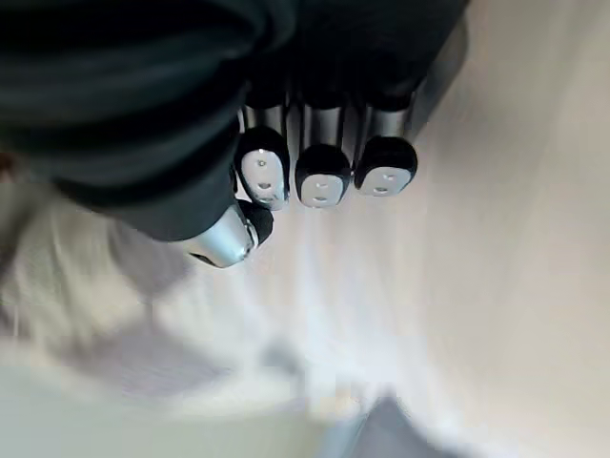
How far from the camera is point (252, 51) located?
57mm

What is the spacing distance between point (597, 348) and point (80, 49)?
0.238m

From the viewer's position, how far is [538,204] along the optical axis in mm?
128

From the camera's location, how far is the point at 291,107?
0.290 feet

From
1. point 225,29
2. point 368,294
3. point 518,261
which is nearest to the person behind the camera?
point 225,29

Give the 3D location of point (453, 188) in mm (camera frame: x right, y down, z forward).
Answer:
(75, -25, 138)

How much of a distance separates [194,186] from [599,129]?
143mm

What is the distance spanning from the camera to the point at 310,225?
6.88 inches

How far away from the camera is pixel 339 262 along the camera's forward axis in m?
0.187

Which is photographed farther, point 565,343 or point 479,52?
point 565,343

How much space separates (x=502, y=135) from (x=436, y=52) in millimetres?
72

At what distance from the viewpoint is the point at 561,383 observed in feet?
0.594

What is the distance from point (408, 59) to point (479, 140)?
2.93 inches

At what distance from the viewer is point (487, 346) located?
186mm

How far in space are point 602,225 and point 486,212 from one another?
4.4 centimetres

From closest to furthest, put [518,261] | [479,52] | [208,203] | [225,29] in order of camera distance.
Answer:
1. [225,29]
2. [208,203]
3. [479,52]
4. [518,261]

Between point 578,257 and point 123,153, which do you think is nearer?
point 123,153

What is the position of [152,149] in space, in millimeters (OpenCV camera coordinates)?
(-26, -16, 51)

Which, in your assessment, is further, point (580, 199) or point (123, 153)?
point (580, 199)

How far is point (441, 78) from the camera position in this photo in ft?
0.365

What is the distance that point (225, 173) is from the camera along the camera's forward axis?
0.068 meters

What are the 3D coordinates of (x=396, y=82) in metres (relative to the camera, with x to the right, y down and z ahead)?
(0.025, -0.040, 0.072)

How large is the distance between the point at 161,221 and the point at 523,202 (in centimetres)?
15.0
